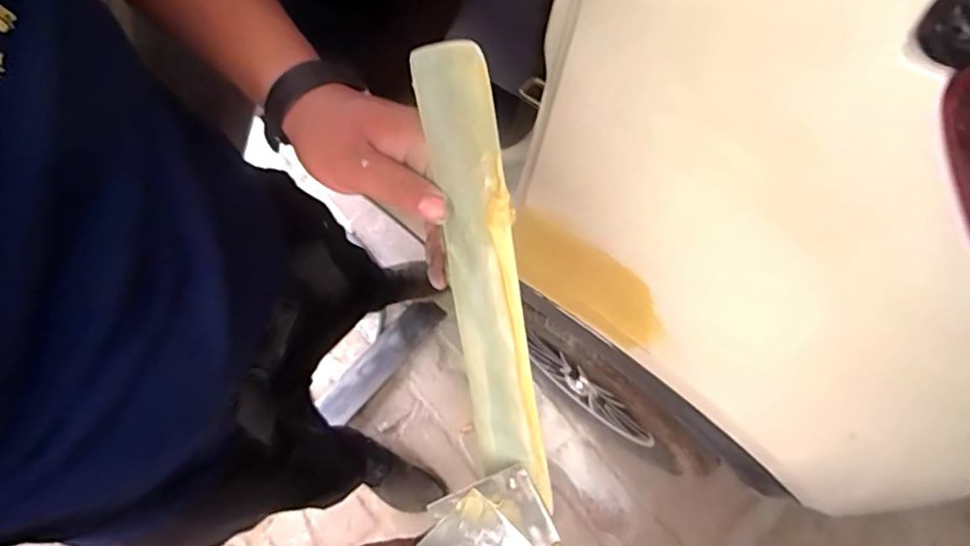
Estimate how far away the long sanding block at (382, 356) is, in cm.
145.2
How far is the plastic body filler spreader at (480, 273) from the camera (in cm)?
36.4
